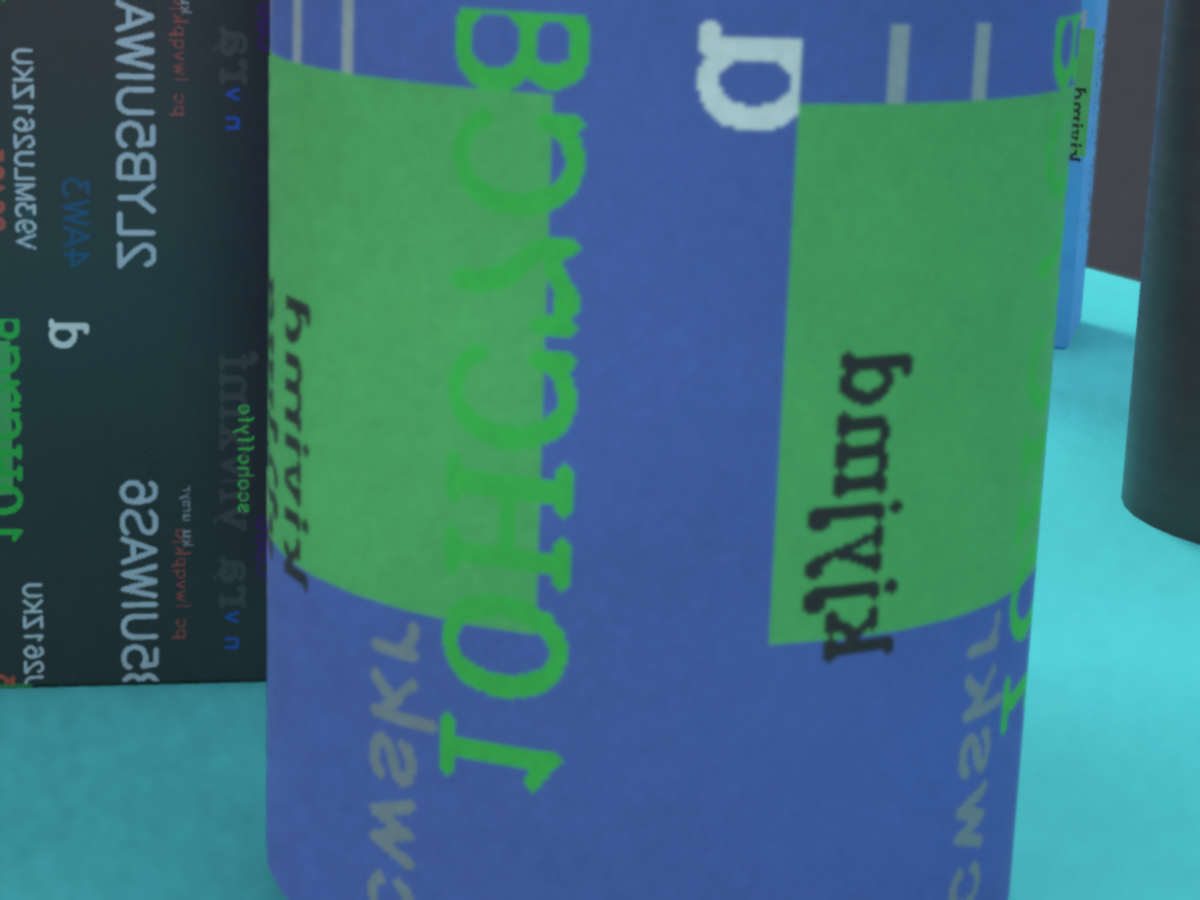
How far away from the viewer does point (1064, 361) sit? Answer in a sentence. -> Seen from the camera, point (1064, 361) lies at a depth of 52.2 cm.
How far away from the viewer does point (1011, 452) sit? Answer in a sentence. -> Seen from the camera, point (1011, 452) lies at a depth of 21.9 cm.
How far away from the viewer does point (365, 760) sit? Answer in a sentence. -> Seen from the camera, point (365, 760) lies at a depth of 21.9 cm.
How far away from the viewer does point (641, 834) sit? Answer in a sentence. -> Seen from the camera, point (641, 834) lies at a depth of 21.0 cm.
How far away from the viewer does point (857, 101) sit? Answer in a sentence. -> Seen from the camera, point (857, 101) lies at a depth of 19.8 cm.
